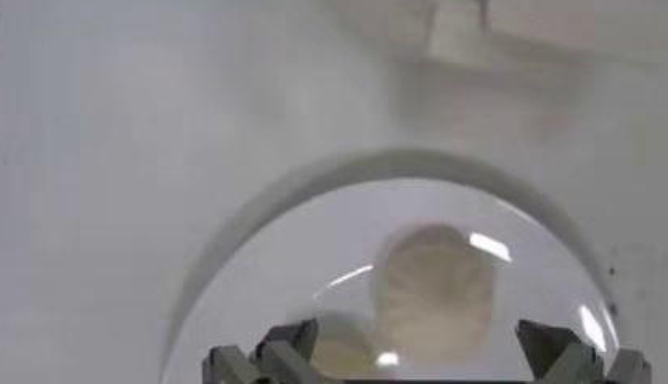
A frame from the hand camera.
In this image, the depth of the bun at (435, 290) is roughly 35.4 cm.
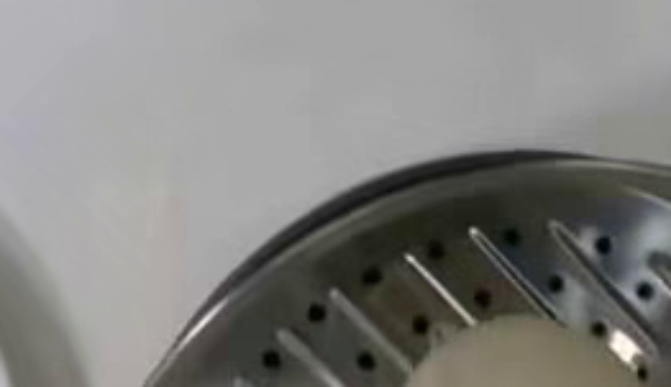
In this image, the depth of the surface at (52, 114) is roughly 43.8 cm.
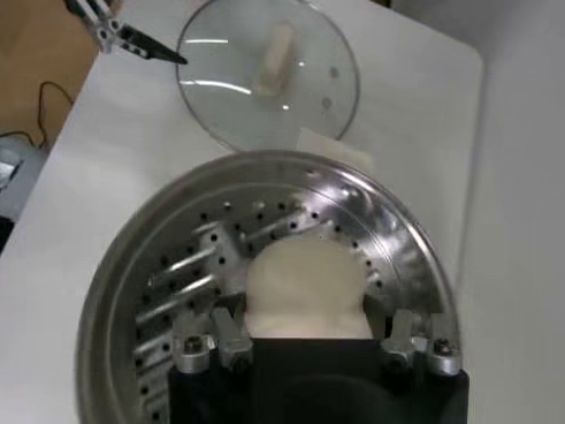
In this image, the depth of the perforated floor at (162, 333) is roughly 32.5 cm.
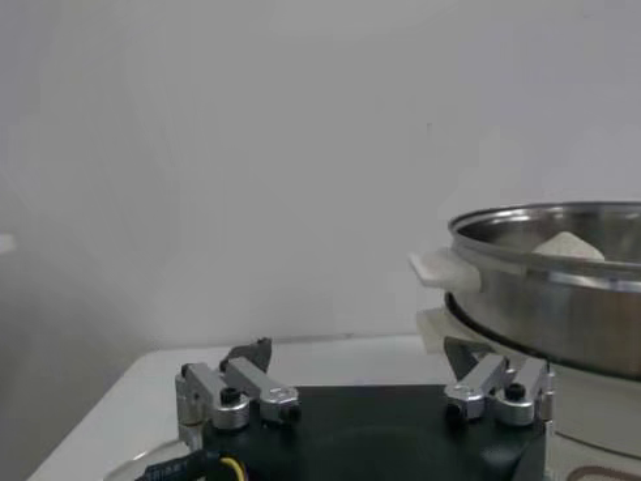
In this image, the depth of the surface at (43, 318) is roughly 67.2 cm.
